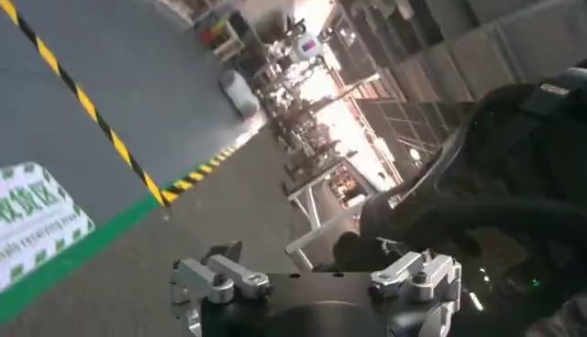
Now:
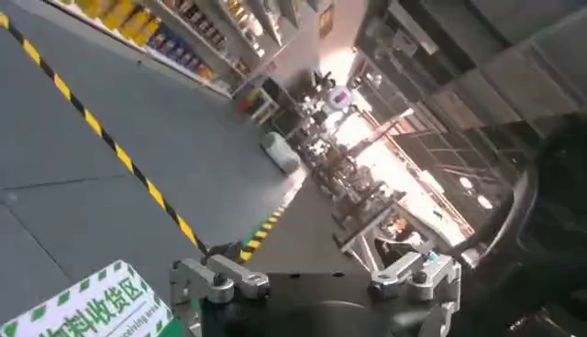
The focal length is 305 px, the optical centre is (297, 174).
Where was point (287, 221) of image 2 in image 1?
[236, 161]
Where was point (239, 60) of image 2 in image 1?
out of view
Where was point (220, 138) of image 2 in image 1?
[174, 66]
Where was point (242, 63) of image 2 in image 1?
out of view
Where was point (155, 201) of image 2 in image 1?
[86, 113]
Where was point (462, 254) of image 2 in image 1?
[388, 200]
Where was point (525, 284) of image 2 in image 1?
[432, 223]
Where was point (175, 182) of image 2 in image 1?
[113, 98]
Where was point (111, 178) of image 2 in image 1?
[30, 75]
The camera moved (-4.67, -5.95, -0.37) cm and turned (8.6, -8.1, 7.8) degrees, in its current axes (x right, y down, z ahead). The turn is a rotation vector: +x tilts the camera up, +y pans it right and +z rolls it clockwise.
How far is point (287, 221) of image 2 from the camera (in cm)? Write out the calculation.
Same point in image 1: (236, 161)
Lens distortion: small
Without the rotation = (236, 161) rotated by (-8.6, 8.1, -7.8) degrees = (282, 212)
Parallax in y = 212 - 221 = -9 px, too small to triangulate
Depth by eye: about 243.6 cm
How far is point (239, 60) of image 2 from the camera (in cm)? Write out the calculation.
Same point in image 1: out of view, so can't triangulate
Depth by eye: about 385.4 cm
